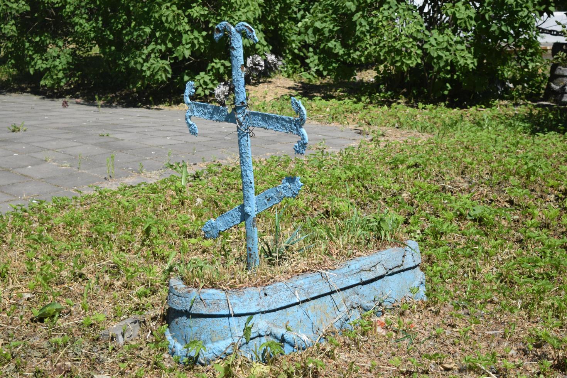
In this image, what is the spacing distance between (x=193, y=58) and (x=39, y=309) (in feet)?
27.5

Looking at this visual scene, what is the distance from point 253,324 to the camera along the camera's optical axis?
2.73 metres

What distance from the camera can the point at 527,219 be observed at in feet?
15.0

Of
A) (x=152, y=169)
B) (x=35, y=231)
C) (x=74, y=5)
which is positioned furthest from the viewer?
(x=74, y=5)

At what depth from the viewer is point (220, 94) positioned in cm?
294

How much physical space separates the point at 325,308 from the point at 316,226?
792 mm

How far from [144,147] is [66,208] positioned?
2.47m

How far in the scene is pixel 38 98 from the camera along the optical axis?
1245 centimetres

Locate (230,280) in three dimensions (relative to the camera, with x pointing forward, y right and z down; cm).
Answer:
(286, -28, 48)

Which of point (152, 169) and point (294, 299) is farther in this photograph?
point (152, 169)

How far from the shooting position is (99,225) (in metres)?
4.15

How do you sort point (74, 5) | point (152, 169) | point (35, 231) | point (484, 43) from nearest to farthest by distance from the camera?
1. point (35, 231)
2. point (152, 169)
3. point (484, 43)
4. point (74, 5)

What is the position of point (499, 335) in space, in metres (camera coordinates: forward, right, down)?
(3.01, 1.18, 0.80)

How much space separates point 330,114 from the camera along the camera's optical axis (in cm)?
938

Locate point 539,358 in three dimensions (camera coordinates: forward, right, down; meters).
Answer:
(2.81, 1.30, 0.86)

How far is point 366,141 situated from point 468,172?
77.9 inches

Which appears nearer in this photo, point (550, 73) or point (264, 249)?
point (264, 249)

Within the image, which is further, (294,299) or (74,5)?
(74,5)

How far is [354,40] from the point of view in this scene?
999cm

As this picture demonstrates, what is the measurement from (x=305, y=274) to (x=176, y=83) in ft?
30.0

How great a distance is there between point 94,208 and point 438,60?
6679mm

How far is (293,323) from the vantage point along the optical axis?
2859 millimetres

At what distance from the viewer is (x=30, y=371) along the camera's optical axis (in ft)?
8.87
